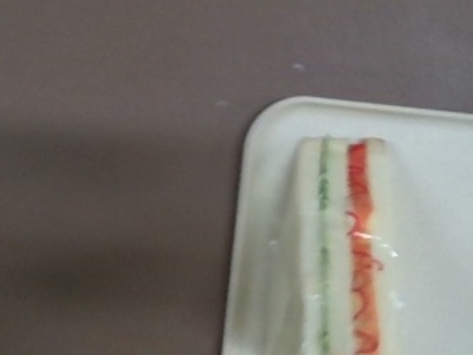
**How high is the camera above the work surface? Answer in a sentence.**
It's 15 in up.

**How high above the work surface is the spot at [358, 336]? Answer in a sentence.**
Its height is 4 in.

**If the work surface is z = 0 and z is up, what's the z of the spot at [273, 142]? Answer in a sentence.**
Its height is 0 in.

